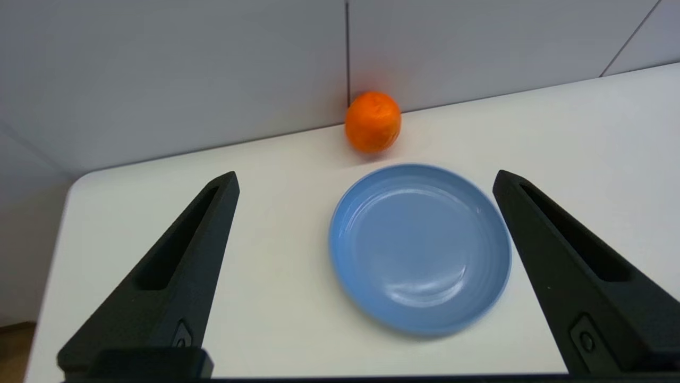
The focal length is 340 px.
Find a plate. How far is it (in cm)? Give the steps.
Location: (419, 247)
Edges: (355, 184), (484, 313)
Size in pixels = sqrt((484 - 355)^2 + (313 - 184)^2) = 182 px
Actual size: about 20.0 cm
Distance from the camera = focal length * actual size / size in pixels = 340 * 20.0 / 182 = 37.4 cm
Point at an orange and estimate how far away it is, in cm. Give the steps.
Location: (373, 122)
Edges: (372, 91), (372, 155)
Size in pixels = 155 - 91 = 64 px
Actual size: about 8.1 cm
Distance from the camera = focal length * actual size / size in pixels = 340 * 8.1 / 64 = 43.0 cm
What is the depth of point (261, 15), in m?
0.35
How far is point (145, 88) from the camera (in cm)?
38.5
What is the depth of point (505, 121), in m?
0.50
